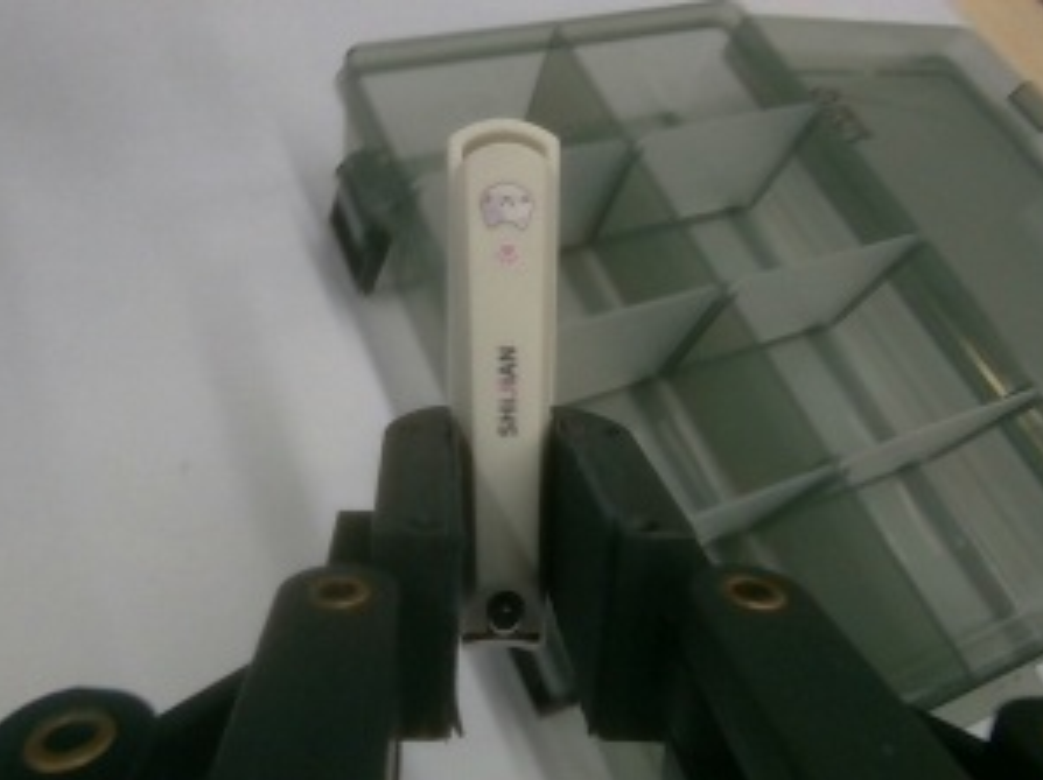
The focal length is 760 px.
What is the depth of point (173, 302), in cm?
20.4
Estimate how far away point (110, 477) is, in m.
0.18
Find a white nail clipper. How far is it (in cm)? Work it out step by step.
Pixel: (498, 148)
Opposite edges: (504, 120), (504, 638)
Span in pixels = 638 − 120 = 518 px
Real span ≈ 6.0 cm
Depth = focal length × real span / span in pixels = 760 × 6.0 / 518 = 8.8 cm
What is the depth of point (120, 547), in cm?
17.2
